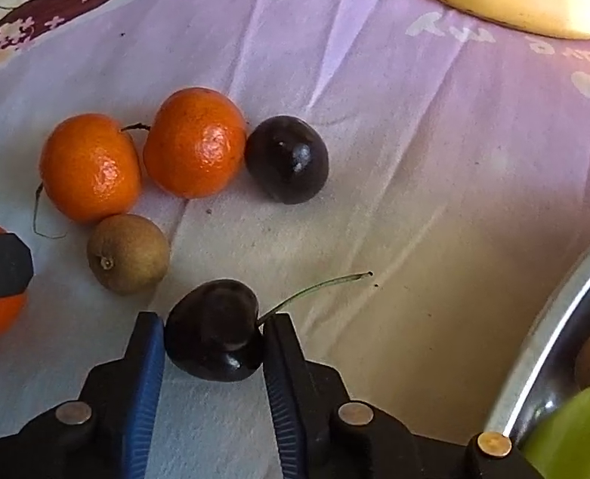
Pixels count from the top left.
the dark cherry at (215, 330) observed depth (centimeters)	11.5
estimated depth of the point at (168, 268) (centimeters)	14.5
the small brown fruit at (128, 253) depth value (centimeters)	12.9
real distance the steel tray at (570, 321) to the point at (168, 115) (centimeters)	13.7
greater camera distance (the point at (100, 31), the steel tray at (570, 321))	point at (100, 31)
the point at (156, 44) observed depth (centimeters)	18.1
